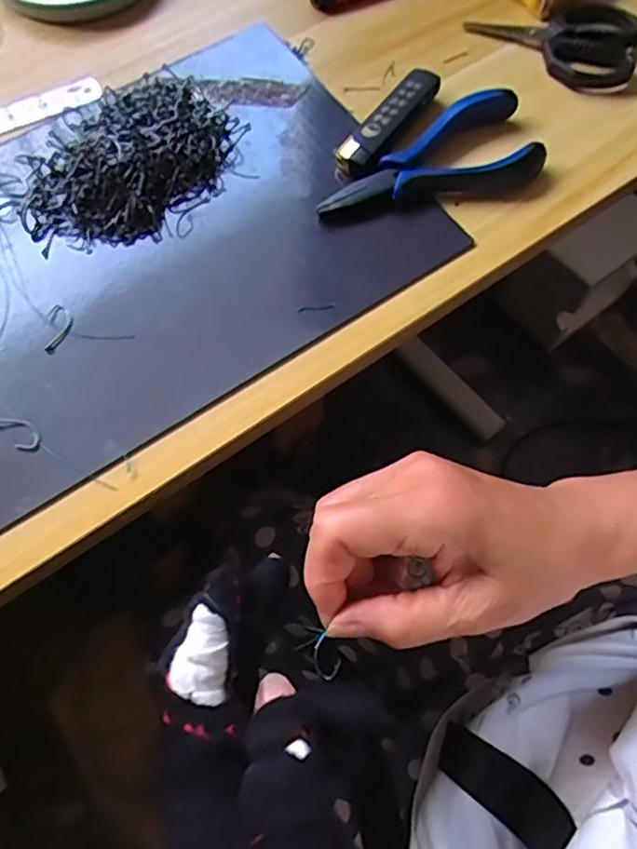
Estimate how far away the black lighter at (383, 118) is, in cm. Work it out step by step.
Opposite edges: (436, 74), (342, 171)
Actual size across the view ~ 7.4 cm
Size in the image = sqrt((436 - 342)**2 + (171 - 74)**2) = 135 px
Focal length ~ 610 px
Distance = focal length * actual size / size in the image = 610 * 7.4 / 135 = 33.4 cm
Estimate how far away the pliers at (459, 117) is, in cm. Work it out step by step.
Opposite edges: (323, 201), (540, 172)
Actual size across the view ~ 11.5 cm
Size in the image = sqrt((540 - 323)**2 + (201 - 172)**2) = 219 px
Distance = focal length * actual size / size in the image = 610 * 11.5 / 219 = 32.0 cm
